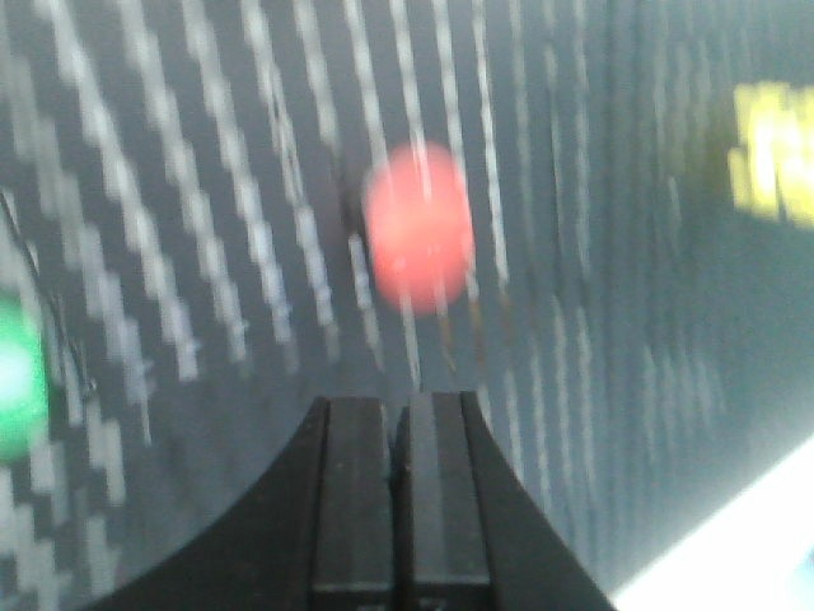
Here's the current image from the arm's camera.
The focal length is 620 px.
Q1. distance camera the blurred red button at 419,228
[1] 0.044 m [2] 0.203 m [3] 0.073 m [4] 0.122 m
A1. 2

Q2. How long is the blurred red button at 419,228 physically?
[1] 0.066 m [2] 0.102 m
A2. 1

